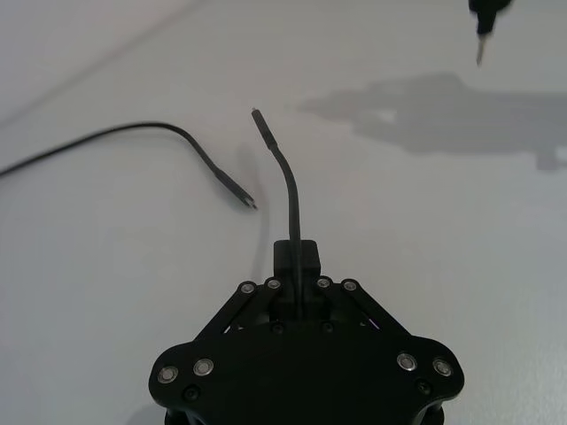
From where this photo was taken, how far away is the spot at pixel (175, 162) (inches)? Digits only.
11
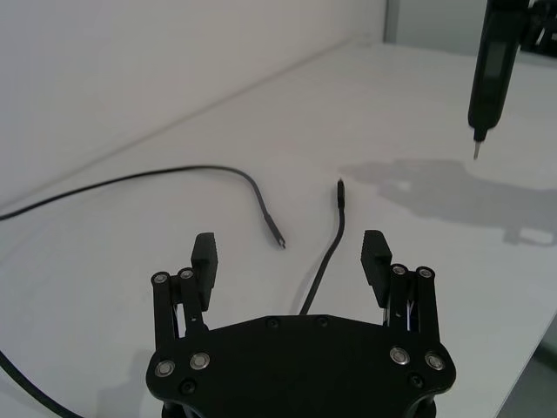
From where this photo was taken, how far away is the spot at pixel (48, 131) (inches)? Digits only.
16
